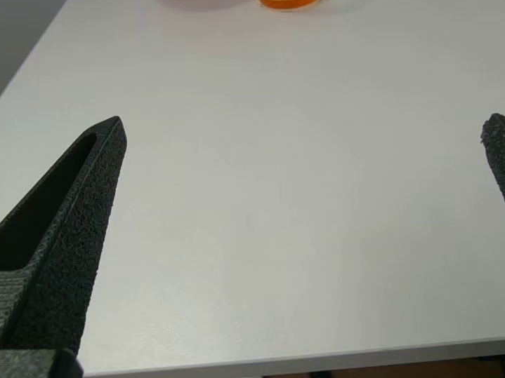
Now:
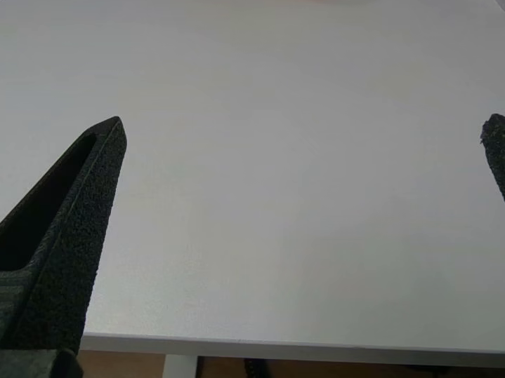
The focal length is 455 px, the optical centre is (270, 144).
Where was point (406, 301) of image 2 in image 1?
[437, 296]
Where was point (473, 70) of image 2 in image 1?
[475, 54]
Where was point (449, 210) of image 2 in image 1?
[469, 198]
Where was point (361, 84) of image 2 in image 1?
[366, 88]
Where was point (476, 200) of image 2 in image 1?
[494, 185]
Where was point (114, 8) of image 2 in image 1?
[124, 57]
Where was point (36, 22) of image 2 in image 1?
[56, 84]
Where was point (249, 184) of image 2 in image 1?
[271, 205]
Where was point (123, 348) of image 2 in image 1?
out of view
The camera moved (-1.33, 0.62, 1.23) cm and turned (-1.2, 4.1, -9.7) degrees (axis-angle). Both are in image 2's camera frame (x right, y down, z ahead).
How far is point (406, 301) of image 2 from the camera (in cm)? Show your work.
In image 1: (437, 296)
Lens distortion: small
Corrected for the turn = (437, 296) rotated by (1.2, -4.1, 9.7) degrees = (374, 305)
Shift in x = 374 − 406 = -32 px
Pixels from centre = 374 − 270 = 104 px
Depth = (focal length × move right − pixels from centre × move ahead) ÷ shift = (455 × (-1.33) − 104 × 1.23) ÷ (-32) = (-605.15 − 127.92) ÷ (-32) = -733.07 ÷ (-32) = 22.9 cm
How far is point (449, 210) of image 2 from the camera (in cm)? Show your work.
In image 1: (469, 198)
Lens distortion: small
Corrected for the turn = (469, 198) rotated by (1.2, -4.1, 9.7) degrees = (420, 216)
Shift in x = 420 − 449 = -29 px
Pixels from centre = 420 − 270 = 150 px
Depth = (focal length × move right − pixels from centre × move ahead) ÷ shift = (455 × (-1.33) − 150 × 1.23) ÷ (-29) = (-605.15 − 184.5) ÷ (-29) = -789.65 ÷ (-29) = 27.2 cm
